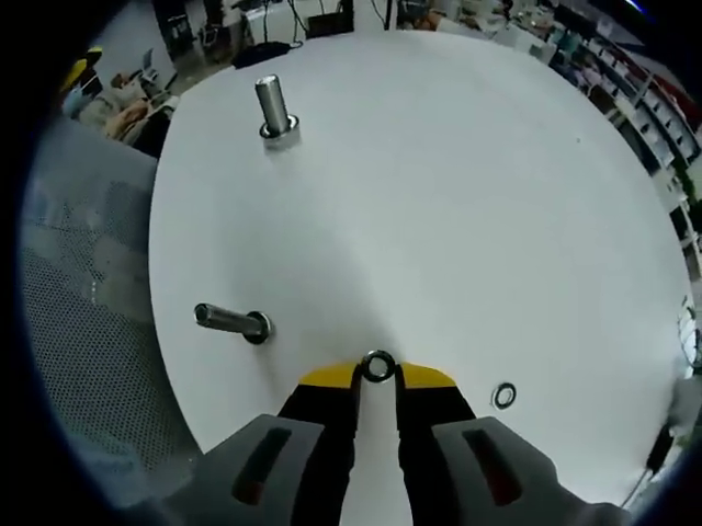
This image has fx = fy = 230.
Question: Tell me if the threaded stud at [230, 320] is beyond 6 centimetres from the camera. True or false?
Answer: True

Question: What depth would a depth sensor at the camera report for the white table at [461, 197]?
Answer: Around 16.8 centimetres

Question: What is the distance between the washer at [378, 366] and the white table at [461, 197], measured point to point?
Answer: Around 13.8 centimetres

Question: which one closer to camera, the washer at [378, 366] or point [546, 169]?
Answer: The washer at [378, 366]

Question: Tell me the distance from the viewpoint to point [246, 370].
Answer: Around 12.0 centimetres

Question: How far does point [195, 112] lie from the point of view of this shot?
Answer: Around 22.6 centimetres

